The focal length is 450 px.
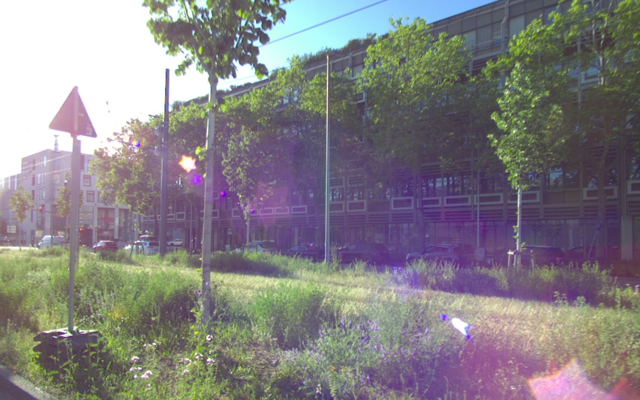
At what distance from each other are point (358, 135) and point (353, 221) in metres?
10.7

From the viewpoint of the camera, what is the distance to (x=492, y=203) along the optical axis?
36870 mm

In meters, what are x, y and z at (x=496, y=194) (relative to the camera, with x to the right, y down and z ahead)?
(13.84, -0.41, 36.84)

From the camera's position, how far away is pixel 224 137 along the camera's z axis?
41.0 meters

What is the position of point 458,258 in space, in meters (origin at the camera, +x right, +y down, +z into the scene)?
(8.81, 3.68, 29.45)

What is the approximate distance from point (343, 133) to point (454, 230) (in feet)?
61.6

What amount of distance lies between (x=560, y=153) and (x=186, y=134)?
37.8m

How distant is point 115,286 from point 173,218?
58.8m

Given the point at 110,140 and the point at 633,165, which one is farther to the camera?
the point at 110,140

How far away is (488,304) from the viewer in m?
9.31

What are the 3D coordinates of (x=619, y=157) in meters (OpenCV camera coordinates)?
(19.27, -2.62, 30.97)

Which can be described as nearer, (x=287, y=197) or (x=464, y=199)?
(x=287, y=197)

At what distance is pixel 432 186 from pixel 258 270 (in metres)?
33.6

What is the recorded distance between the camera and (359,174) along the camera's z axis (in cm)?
4097

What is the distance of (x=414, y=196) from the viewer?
40.8 metres

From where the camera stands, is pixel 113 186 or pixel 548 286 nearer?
pixel 548 286

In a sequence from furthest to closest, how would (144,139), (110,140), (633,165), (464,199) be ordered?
(110,140), (144,139), (464,199), (633,165)

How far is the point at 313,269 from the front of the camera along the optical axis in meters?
17.8

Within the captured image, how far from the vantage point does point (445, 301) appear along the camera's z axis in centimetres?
913

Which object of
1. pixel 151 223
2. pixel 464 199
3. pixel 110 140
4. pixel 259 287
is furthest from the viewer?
pixel 151 223

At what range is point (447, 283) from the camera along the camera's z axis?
12294mm

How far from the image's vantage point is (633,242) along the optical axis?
98.6 feet

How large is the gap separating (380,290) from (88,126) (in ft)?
26.5
